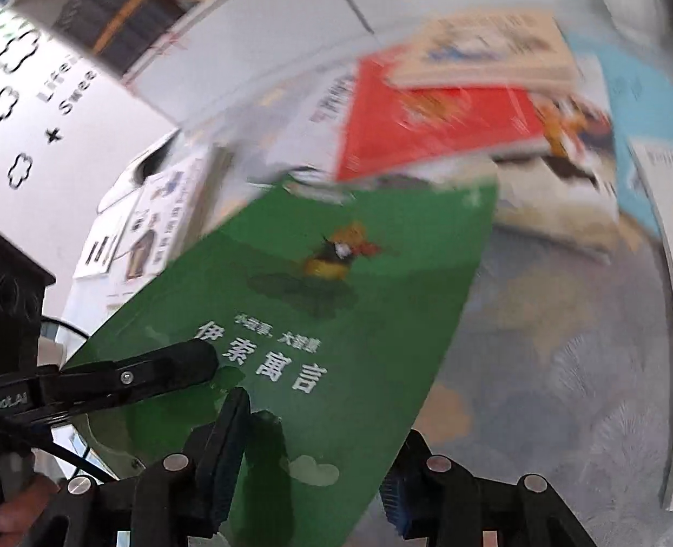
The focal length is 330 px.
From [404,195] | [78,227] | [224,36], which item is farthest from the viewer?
[78,227]

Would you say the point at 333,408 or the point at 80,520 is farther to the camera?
the point at 333,408

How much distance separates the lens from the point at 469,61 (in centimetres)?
23.8

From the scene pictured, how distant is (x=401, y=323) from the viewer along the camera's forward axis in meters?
0.134

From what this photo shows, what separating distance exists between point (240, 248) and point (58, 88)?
6.573ft

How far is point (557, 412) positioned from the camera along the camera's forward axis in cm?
13.5

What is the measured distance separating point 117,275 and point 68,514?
1.702ft

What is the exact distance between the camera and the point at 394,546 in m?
0.140

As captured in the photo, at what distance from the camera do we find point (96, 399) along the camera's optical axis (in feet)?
0.337

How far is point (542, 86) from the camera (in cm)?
19.7

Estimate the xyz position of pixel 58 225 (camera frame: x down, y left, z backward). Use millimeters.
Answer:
(-290, 1354, -1219)

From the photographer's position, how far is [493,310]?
0.579ft

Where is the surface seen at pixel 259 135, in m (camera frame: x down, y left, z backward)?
(-0.182, 0.095, -0.402)

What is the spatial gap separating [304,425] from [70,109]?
205.0 cm

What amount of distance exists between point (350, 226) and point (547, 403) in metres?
0.148

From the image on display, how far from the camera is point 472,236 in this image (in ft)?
0.517

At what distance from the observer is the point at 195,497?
6.2cm

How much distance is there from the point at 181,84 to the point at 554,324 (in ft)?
2.420

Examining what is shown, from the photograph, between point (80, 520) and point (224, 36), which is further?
point (224, 36)

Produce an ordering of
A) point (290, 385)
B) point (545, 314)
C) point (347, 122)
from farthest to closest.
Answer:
point (347, 122) → point (545, 314) → point (290, 385)

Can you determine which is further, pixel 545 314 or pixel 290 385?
pixel 545 314

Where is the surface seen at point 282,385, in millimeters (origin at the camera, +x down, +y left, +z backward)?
(45, 21, -127)

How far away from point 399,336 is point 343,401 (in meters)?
0.034
